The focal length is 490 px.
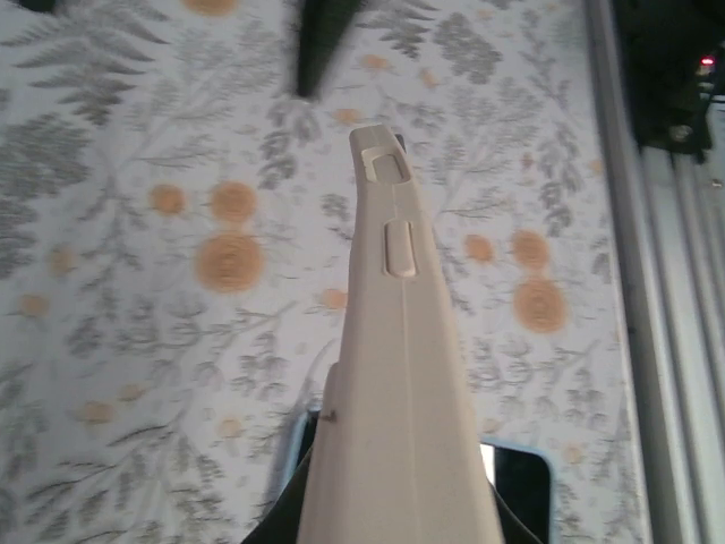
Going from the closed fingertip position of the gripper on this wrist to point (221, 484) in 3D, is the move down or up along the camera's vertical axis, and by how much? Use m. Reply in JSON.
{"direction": "down", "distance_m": 0.075}

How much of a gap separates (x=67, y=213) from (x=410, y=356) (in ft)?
0.965

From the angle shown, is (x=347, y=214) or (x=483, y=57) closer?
(x=347, y=214)

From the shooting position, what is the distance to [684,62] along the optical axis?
394 millimetres

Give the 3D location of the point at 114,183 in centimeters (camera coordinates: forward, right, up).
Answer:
(30.1, -15.0, 5.4)

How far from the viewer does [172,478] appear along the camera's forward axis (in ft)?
0.824

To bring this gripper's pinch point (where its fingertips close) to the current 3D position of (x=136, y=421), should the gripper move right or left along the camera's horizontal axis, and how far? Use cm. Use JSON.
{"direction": "left", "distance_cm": 12.2}

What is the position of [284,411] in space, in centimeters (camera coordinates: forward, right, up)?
(27.2, -4.3, -7.7)

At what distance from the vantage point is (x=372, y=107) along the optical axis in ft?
1.179

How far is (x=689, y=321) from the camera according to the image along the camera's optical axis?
340 millimetres

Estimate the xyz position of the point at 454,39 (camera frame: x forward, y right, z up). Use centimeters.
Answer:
(40.0, 7.7, 19.2)

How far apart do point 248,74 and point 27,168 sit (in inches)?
5.97

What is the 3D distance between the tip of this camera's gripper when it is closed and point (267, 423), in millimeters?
189

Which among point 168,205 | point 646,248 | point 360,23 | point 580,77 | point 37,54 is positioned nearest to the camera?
point 168,205

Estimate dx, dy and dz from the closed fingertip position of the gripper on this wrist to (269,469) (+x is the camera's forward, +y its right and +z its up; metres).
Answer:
(0.166, -0.054, -0.070)

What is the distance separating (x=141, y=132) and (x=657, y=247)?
37.4 cm

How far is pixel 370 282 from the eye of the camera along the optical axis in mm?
72

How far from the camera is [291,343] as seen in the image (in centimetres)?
28.6

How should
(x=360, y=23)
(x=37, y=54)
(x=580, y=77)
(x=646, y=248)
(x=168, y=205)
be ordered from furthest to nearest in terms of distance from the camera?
(x=580, y=77), (x=360, y=23), (x=646, y=248), (x=37, y=54), (x=168, y=205)

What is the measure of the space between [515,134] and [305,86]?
28.0 centimetres

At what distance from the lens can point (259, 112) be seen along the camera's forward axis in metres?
0.339

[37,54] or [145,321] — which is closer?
[145,321]

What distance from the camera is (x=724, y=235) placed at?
1.224 feet

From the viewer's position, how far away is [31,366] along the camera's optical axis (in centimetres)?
25.8

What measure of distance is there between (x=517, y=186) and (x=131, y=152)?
0.263 meters

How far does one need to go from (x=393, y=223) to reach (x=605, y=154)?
0.371 meters

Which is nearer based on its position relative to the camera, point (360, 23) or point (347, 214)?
point (347, 214)
